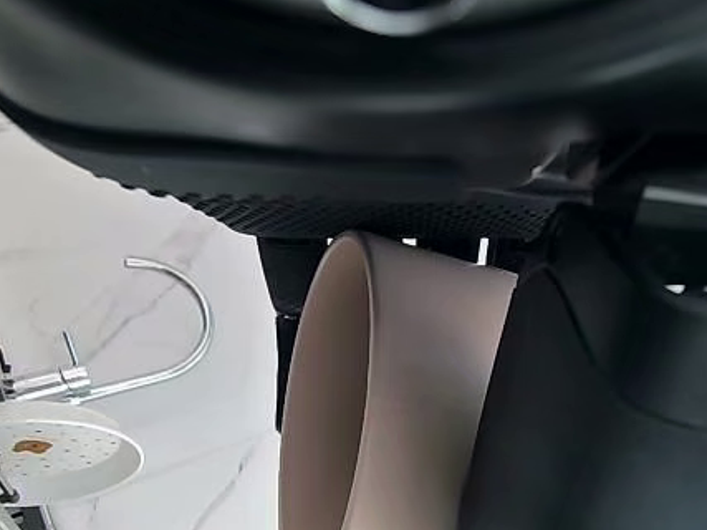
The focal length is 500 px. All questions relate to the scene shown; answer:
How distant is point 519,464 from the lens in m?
0.07

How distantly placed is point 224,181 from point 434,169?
2.8 cm

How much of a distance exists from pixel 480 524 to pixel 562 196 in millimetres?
59

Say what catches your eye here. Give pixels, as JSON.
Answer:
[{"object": "faucet", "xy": [207, 328]}]

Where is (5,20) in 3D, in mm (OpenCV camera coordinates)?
(-33, -23, 57)

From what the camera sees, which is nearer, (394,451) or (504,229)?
(394,451)

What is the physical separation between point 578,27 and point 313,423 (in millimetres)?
124

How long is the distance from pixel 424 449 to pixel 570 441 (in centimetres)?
3.4

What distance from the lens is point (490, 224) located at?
0.11 m

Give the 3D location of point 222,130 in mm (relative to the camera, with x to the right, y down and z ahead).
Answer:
(-14, -15, 61)

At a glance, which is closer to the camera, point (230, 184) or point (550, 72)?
point (550, 72)

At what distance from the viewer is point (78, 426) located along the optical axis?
17.72 inches

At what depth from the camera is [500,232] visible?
0.12 meters

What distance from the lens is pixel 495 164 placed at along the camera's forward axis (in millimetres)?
62

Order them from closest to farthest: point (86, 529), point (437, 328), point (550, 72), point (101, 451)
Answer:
1. point (550, 72)
2. point (437, 328)
3. point (101, 451)
4. point (86, 529)

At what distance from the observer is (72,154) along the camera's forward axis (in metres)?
0.07

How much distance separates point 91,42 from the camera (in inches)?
2.19

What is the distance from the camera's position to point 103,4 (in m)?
0.05
